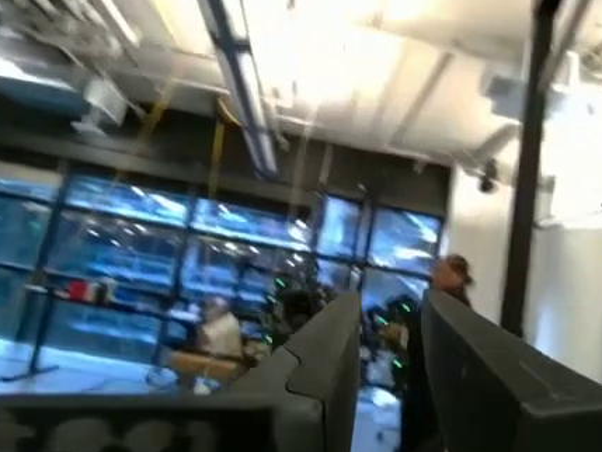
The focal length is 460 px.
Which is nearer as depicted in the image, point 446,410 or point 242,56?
point 446,410

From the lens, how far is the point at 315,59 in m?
2.89

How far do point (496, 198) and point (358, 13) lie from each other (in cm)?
231.3

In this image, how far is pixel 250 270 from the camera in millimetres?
4138

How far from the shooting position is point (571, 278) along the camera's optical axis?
3593mm

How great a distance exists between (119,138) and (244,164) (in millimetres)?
1155

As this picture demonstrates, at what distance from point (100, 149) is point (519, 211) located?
4.22 metres

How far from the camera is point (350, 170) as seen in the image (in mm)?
4237

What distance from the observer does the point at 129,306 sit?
161.76 inches

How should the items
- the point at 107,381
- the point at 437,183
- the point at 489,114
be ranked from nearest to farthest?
the point at 489,114 → the point at 107,381 → the point at 437,183

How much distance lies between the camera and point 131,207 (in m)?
4.26

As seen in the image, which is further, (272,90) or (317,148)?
(317,148)

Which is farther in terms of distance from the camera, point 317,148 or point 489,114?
point 317,148

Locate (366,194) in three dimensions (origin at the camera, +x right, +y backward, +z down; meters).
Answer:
(0.622, -4.205, -0.293)

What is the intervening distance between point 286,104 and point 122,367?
259.9cm

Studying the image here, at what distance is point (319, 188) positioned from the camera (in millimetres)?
4225

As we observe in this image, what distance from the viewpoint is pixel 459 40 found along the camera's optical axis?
2.43m

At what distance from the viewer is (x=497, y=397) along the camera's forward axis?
61mm

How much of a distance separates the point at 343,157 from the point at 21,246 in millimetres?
2936

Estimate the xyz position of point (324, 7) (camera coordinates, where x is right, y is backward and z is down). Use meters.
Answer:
(0.132, -2.414, -1.155)

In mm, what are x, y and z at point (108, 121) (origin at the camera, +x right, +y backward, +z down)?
(-1669, -4207, -917)

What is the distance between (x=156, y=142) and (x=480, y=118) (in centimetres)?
285.3

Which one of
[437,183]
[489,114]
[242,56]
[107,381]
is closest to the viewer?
[242,56]
